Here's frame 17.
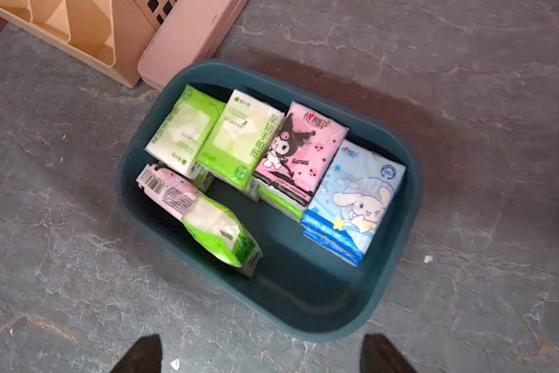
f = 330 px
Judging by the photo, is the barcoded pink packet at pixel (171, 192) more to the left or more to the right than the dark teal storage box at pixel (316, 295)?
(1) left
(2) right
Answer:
1
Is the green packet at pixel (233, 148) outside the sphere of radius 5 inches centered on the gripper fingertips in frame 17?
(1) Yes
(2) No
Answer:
1
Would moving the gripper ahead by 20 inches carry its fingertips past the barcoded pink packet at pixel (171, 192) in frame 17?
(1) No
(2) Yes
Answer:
2
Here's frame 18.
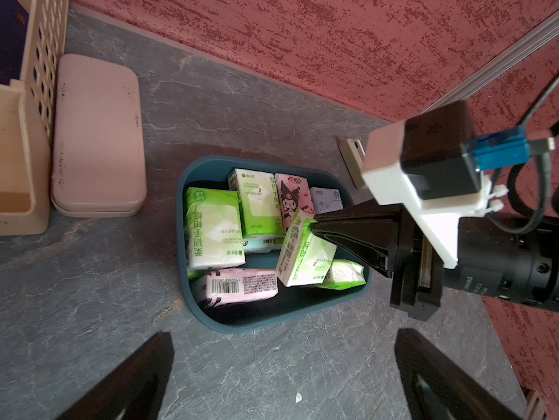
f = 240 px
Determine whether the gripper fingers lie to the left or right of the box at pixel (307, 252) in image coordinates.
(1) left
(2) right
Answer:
1
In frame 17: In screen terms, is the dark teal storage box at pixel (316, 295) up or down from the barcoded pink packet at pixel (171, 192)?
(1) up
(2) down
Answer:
2
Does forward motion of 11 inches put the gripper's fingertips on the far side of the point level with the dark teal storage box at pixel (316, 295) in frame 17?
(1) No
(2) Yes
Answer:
2
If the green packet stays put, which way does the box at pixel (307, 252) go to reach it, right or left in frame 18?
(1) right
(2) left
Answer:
2
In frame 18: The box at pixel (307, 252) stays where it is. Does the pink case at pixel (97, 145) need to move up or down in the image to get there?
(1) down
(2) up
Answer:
1
